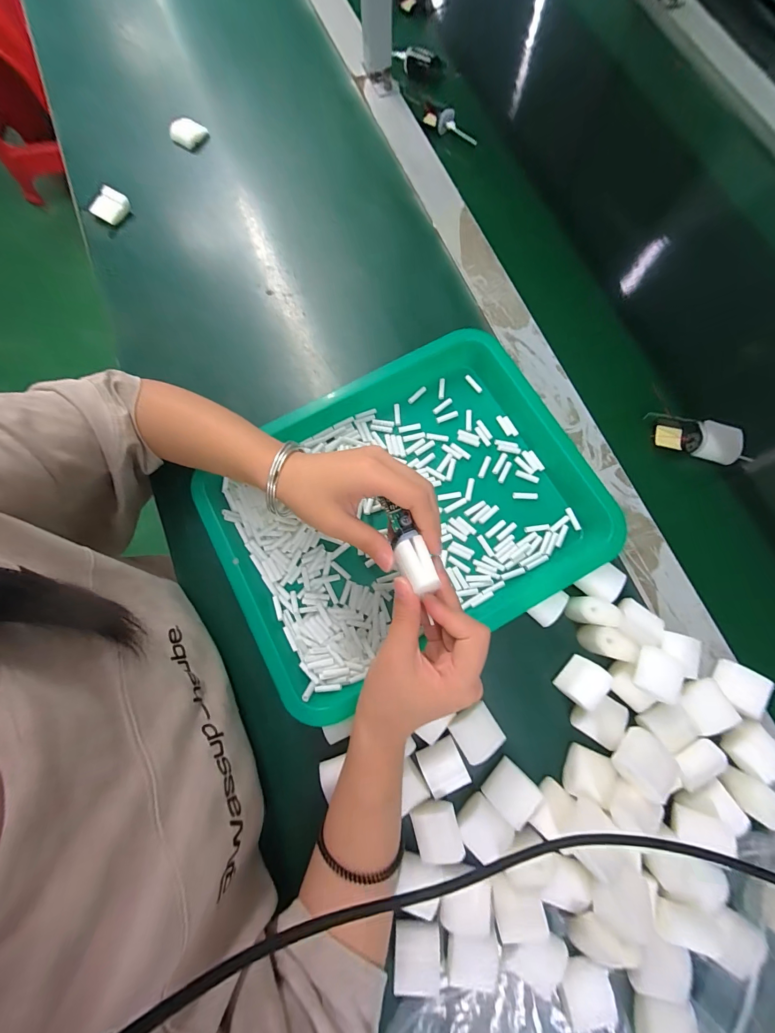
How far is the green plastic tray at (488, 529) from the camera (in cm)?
33.3
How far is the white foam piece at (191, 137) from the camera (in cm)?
43.9
